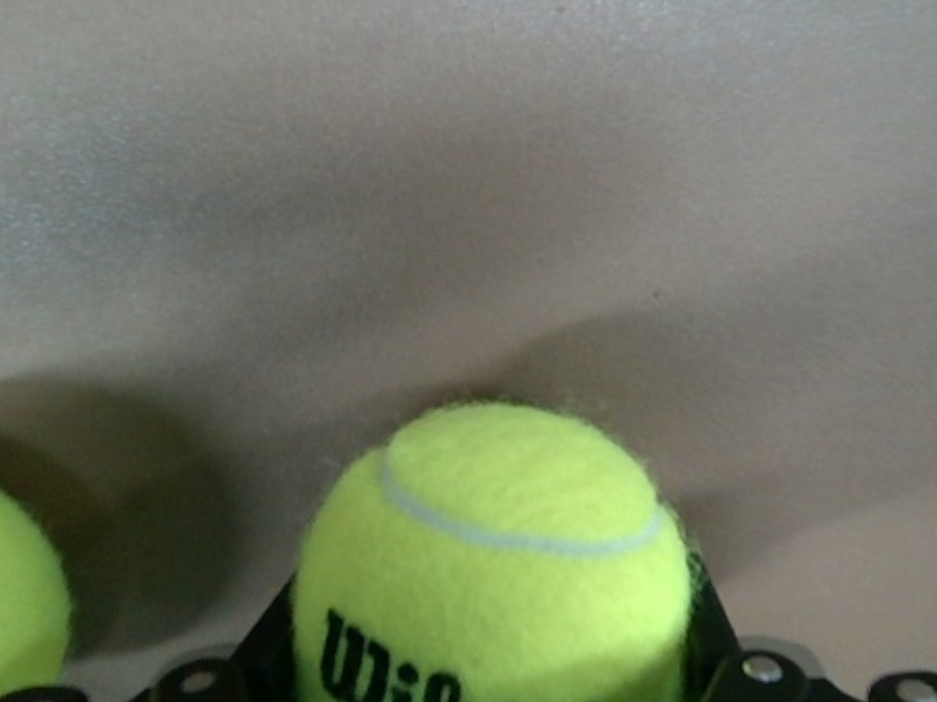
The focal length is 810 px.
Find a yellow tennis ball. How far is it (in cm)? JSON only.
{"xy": [493, 590], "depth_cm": 11.5}
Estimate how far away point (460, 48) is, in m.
0.149
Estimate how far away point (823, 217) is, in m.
0.162
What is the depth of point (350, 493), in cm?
13.3
